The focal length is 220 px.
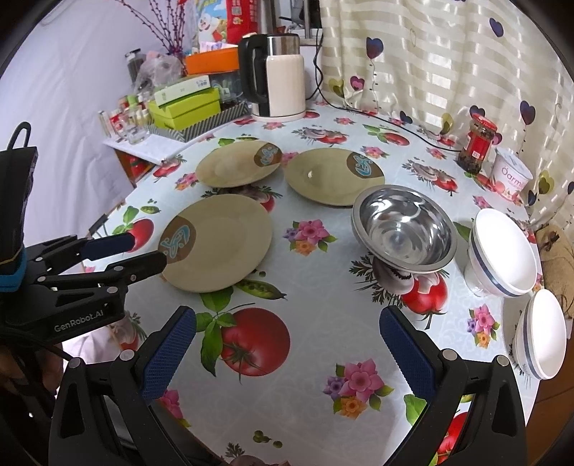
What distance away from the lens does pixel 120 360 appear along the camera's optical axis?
0.057 metres

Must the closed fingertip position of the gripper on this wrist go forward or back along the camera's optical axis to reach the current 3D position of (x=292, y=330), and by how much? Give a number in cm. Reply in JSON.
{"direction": "forward", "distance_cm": 6.5}

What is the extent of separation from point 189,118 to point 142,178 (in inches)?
21.55

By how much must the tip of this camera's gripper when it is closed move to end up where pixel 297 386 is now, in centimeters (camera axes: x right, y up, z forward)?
(0.8, -8.6, 3.2)

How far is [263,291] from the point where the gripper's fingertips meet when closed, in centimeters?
9.5

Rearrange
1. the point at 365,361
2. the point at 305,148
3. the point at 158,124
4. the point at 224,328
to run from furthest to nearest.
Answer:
the point at 158,124 → the point at 305,148 → the point at 224,328 → the point at 365,361

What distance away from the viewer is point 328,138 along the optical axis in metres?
0.418

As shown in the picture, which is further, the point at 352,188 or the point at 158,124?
the point at 158,124

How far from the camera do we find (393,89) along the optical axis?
1.395ft

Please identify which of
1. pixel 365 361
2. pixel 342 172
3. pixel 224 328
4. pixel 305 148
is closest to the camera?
pixel 365 361

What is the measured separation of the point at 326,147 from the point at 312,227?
0.211 metres

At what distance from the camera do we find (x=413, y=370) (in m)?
0.068

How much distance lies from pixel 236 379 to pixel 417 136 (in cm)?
61.9

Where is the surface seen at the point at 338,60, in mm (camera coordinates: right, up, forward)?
(137, 485, 421)

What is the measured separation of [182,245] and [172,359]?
20.6 centimetres

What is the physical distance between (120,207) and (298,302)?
0.381 m

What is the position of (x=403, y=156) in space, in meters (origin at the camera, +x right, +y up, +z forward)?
(0.236, 0.176, 0.375)

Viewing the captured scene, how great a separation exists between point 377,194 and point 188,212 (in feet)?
0.824

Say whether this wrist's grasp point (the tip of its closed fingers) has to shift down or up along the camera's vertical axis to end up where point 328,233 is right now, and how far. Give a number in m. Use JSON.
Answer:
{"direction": "up", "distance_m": 0.049}

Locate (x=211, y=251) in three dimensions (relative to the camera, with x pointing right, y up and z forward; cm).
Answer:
(-8.8, -0.8, 25.2)

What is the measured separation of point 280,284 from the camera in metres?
0.224

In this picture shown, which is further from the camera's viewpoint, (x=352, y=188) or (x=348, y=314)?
(x=352, y=188)

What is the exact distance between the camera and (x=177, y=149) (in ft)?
1.483

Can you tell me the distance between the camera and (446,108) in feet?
1.250

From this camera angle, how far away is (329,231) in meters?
0.263

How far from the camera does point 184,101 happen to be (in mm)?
429

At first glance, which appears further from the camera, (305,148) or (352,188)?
(305,148)
